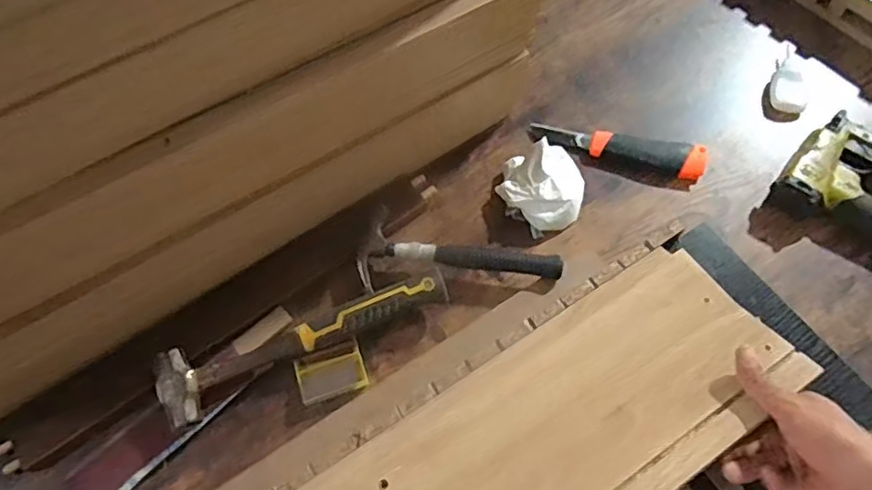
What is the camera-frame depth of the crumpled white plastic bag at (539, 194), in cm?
64.9
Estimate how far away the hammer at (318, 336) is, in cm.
57.2
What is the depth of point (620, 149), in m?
0.665
